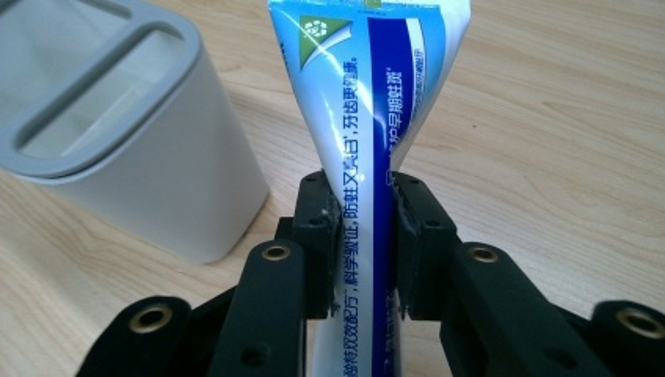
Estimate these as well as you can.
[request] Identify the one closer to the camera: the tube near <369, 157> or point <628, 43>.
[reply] The tube near <369, 157> is closer to the camera.
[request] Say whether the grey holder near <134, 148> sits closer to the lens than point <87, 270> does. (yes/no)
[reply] yes
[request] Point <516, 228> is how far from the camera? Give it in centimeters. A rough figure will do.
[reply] Somewhere near 19 cm.
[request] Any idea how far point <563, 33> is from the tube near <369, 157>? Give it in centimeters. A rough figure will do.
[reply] Somewhere around 26 cm.
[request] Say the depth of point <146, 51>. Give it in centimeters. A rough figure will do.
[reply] I'd estimate 14 cm.
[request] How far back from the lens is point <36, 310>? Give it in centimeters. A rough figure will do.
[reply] Its depth is about 20 cm.
